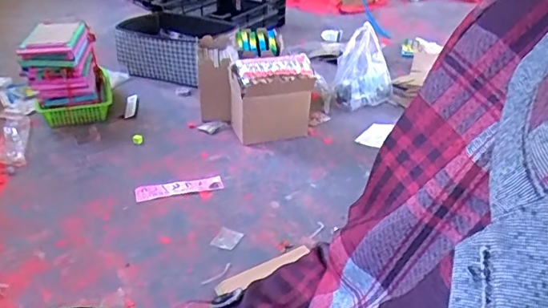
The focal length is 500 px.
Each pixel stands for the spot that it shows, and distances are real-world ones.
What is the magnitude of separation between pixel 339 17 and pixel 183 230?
6.466 ft

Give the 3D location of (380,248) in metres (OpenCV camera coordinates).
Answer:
(0.052, 0.046, 0.243)

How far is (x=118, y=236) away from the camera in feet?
3.93

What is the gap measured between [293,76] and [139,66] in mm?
799

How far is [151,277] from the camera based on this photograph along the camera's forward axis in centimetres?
108.0

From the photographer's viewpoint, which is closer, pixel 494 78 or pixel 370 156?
pixel 494 78

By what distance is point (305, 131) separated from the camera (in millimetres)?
1662

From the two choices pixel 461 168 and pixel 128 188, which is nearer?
pixel 461 168

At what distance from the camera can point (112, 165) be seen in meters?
1.44

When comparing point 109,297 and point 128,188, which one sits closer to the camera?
point 109,297

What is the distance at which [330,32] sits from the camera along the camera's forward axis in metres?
2.51

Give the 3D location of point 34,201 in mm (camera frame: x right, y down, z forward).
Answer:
(-634, 126, 1313)

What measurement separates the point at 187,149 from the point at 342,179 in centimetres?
48.6

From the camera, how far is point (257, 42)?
175.3 cm

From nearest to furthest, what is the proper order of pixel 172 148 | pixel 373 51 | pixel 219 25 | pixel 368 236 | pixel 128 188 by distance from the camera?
pixel 368 236, pixel 128 188, pixel 172 148, pixel 373 51, pixel 219 25

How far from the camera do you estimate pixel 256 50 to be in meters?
1.69

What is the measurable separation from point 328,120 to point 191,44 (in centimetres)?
58.4

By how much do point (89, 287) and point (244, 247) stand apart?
1.141 feet

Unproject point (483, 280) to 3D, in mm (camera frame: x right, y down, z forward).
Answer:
(63, 38, 149)

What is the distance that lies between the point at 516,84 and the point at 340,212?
109.6cm

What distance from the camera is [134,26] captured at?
206.3 centimetres

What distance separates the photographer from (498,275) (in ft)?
0.48

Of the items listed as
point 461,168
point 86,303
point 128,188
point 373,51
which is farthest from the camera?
point 373,51
